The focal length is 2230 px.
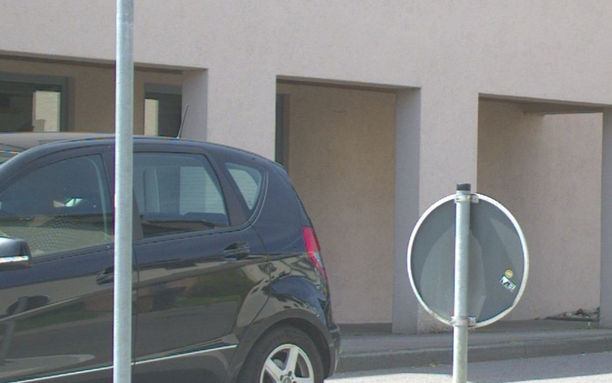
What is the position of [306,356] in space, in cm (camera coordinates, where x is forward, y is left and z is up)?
(1152, -1, -85)

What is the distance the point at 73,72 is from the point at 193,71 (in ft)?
5.05

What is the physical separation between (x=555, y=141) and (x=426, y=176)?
13.4ft

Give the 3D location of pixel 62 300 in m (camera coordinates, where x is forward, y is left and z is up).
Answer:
(10.20, 1.11, -0.49)

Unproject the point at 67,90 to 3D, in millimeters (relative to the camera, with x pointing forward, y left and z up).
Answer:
(21191, 2251, 944)

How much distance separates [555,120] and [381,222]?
287cm

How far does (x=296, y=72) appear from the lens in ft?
62.4

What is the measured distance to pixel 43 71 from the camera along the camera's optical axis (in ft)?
63.4

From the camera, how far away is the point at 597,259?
2457cm

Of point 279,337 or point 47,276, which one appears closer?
point 47,276

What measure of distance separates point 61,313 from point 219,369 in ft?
3.42

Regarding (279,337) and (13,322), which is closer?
(13,322)

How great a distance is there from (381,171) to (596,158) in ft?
11.1

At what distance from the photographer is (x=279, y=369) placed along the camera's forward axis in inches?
446

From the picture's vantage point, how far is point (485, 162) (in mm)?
20658

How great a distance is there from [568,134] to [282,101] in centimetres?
620

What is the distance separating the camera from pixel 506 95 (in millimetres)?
20909

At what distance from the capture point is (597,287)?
2456 cm

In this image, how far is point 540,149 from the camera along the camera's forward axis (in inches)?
941

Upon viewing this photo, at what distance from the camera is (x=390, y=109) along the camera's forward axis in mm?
22284
